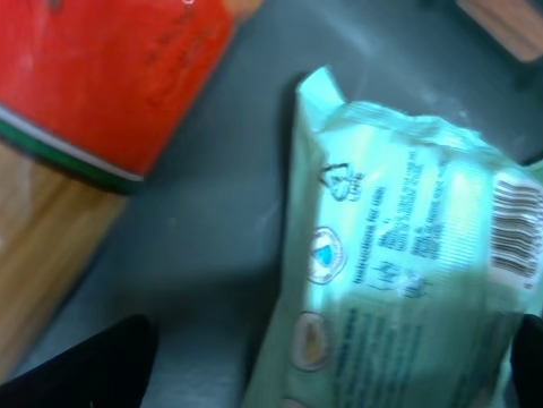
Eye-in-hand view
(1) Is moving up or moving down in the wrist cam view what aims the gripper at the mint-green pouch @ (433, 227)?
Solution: Up.
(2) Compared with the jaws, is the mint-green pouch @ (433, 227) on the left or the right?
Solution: Should be right.
